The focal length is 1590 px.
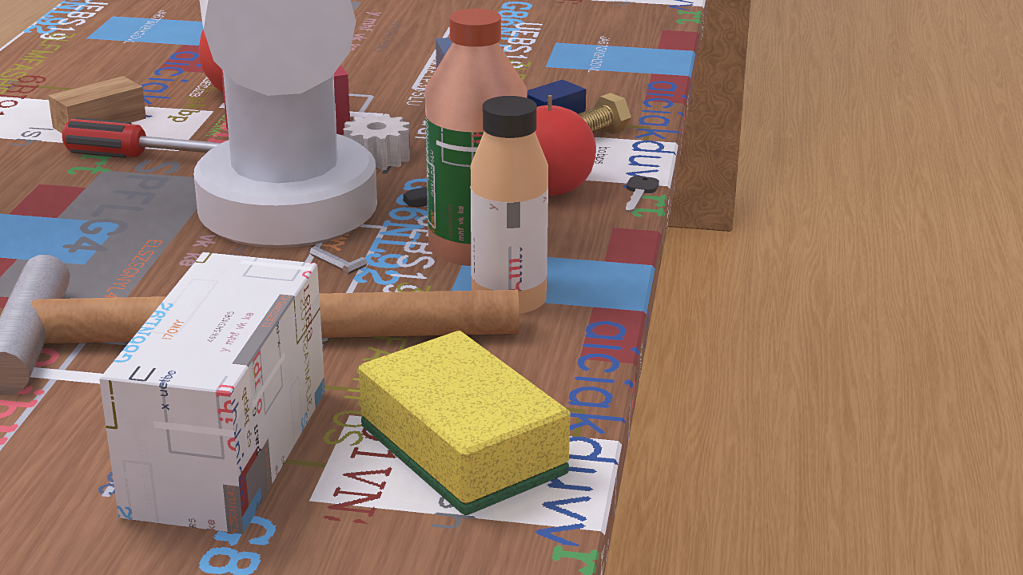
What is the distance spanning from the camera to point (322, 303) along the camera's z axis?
87.2cm

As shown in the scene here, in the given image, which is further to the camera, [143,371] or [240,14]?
[240,14]

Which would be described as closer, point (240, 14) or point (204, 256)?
point (204, 256)

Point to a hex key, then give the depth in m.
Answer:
(338,261), 0.958 m

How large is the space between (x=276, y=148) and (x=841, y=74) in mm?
2656

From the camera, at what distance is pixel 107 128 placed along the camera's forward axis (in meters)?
1.095

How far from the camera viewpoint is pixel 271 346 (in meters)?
0.741

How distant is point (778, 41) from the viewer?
3.647 metres

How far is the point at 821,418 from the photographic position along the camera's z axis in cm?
225.0

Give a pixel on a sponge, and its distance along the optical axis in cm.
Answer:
[464, 421], 74.6 cm

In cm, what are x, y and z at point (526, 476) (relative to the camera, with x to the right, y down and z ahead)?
(0.7, 9.0, 75.4)

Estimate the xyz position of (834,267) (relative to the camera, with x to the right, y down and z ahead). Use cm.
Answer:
(54.0, -3.3, 265.5)

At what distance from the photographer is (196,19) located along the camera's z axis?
1.367 metres

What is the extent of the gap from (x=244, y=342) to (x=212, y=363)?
0.022m

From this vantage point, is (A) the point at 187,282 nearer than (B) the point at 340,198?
Yes

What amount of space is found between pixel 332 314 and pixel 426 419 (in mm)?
144

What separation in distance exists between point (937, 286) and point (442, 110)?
183.3 centimetres

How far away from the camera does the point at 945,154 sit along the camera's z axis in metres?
3.076

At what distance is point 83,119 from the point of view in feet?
3.636
